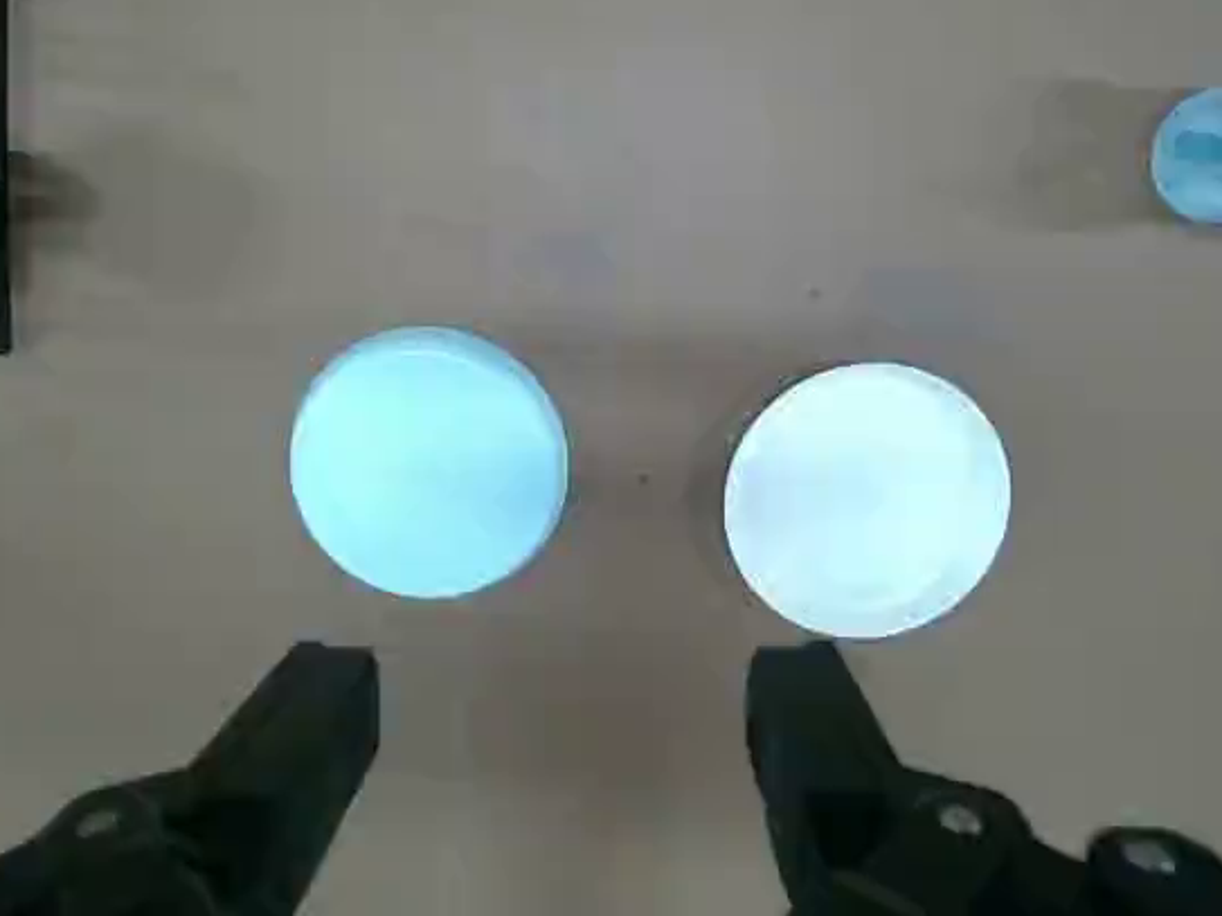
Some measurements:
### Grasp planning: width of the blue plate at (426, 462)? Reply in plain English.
From the image, the width of the blue plate at (426, 462) is estimated at 0.173m.

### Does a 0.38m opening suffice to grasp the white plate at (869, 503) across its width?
Yes

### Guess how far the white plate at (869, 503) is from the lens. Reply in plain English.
In camera coordinates, the white plate at (869, 503) has a depth of 0.570m.

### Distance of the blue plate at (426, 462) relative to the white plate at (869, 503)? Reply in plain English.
The actual distance between the white plate at (869, 503) and the blue plate at (426, 462) is close to 0.286m.

